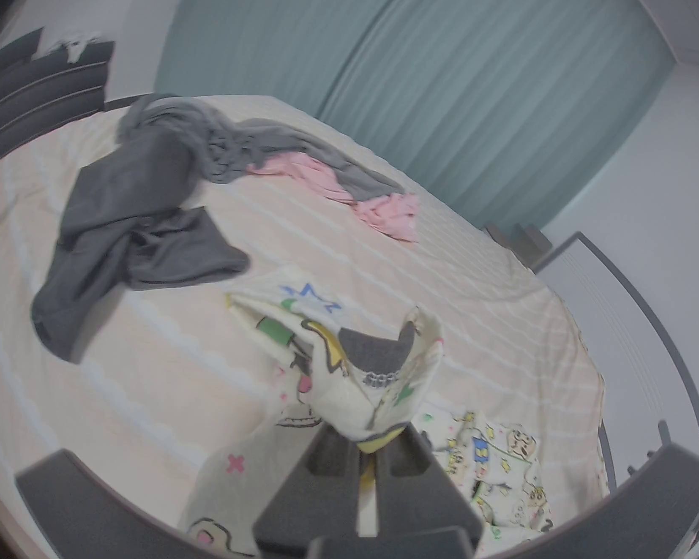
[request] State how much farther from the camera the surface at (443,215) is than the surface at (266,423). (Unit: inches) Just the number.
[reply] 28.9
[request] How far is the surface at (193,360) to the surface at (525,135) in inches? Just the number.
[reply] 67.7
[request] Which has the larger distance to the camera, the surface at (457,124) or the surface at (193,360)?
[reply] surface at (457,124)
